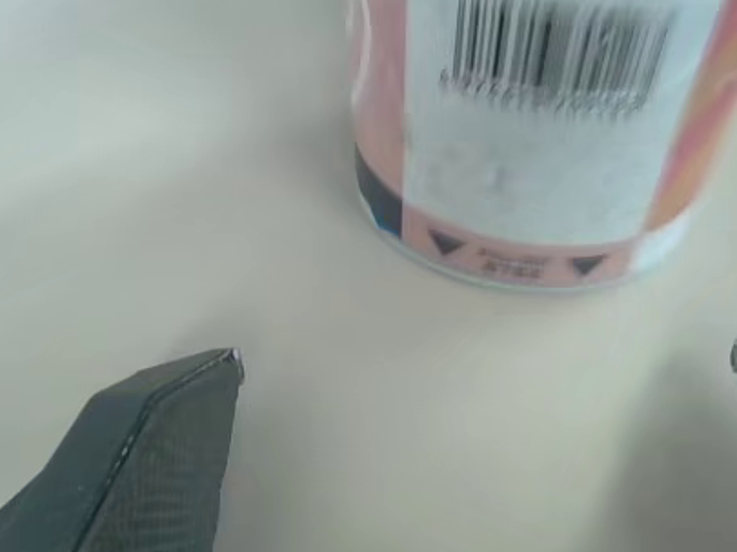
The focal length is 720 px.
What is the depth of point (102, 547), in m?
0.060
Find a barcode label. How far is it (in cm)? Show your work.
Location: (523, 50)
Edge pixels: (454, 39), (659, 68)
Size in the image = sqrt((659 - 454)**2 + (68 - 39)**2) = 207 px
Physical size ~ 2.4 cm
Distance from the camera = focal length * physical size / size in the image = 720 * 2.4 / 207 = 8.3 cm
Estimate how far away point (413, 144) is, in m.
0.100
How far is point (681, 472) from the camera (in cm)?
9.9
